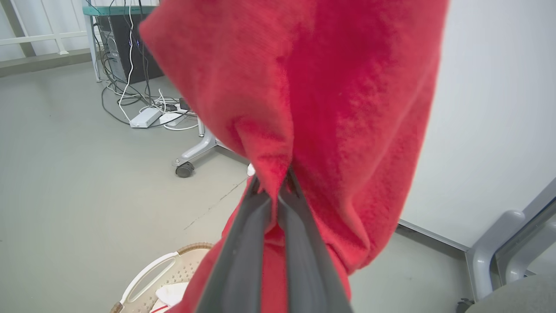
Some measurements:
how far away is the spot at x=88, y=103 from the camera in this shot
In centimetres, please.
About 127.7cm.

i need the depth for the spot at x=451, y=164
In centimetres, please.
About 48.9cm.

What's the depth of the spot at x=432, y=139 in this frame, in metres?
About 0.487m.

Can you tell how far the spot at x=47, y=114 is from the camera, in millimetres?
About 1125mm.

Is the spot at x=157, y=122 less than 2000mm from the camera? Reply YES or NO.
YES.

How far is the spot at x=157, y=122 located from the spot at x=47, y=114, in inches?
About 25.2in.

